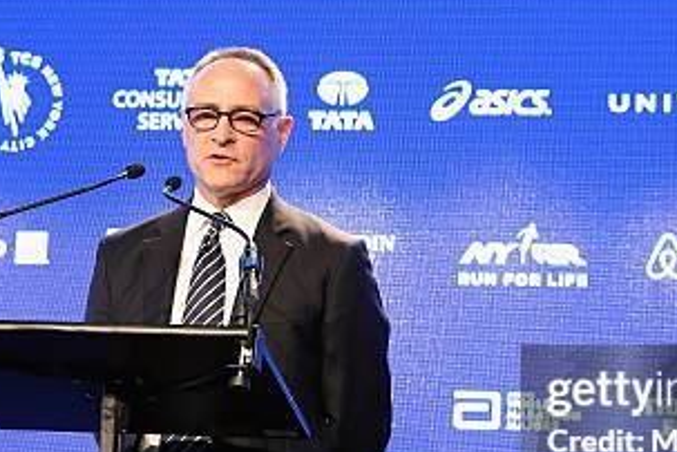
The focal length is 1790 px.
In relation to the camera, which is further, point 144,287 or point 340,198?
point 340,198

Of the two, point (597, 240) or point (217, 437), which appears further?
point (597, 240)

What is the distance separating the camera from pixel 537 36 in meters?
5.34

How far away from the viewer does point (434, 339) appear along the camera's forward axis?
17.1 ft

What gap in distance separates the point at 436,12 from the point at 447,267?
0.78 metres

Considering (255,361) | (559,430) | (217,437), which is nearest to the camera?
(255,361)

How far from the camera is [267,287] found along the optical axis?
133 inches

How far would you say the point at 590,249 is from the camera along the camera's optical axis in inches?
205

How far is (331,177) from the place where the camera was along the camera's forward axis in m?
5.36

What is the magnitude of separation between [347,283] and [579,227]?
193 centimetres

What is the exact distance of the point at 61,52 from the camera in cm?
554

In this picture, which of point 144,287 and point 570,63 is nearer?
point 144,287

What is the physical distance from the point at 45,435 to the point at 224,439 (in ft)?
7.25

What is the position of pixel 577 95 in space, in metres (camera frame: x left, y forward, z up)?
(-0.71, 5.30, 0.39)

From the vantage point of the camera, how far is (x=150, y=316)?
343 centimetres

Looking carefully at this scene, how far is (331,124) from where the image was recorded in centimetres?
540

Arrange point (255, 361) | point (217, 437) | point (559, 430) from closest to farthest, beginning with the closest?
point (255, 361), point (217, 437), point (559, 430)

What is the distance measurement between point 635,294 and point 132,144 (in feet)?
5.17

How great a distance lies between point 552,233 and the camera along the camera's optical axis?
5221 mm

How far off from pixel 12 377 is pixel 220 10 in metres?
2.88

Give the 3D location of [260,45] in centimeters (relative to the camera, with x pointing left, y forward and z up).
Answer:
(24, 546, 54)

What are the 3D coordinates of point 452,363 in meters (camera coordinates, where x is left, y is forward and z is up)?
(-0.33, 5.18, -0.40)

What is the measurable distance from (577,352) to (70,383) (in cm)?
258
